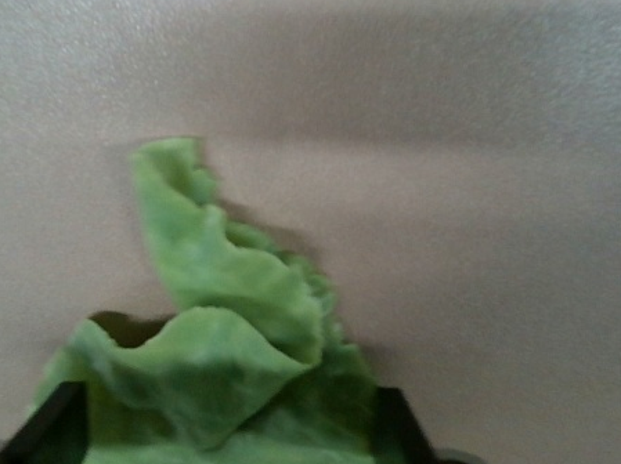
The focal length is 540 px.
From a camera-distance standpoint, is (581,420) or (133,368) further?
(581,420)

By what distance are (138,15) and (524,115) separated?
9.3 centimetres

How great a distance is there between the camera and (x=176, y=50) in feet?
0.40

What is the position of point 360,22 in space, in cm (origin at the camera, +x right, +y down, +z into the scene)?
(1.1, -4.8, 12.2)

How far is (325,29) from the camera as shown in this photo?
122mm

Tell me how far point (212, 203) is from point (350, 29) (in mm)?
52

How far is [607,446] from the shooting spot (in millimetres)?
161

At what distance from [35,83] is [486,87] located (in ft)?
0.35

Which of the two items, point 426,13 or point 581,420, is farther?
point 581,420

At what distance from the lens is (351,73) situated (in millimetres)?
125

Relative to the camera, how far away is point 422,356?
151 mm

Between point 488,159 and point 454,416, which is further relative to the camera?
point 454,416

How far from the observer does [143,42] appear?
0.400 feet

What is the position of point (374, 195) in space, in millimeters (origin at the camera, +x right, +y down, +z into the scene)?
(16, -9, 135)

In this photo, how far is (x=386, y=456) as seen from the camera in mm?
139

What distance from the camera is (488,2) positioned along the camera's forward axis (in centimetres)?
12.1

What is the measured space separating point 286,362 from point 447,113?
7.0 centimetres

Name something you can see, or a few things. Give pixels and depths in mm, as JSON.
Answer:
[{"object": "crinkled leaf", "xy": [220, 390], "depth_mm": 134}]
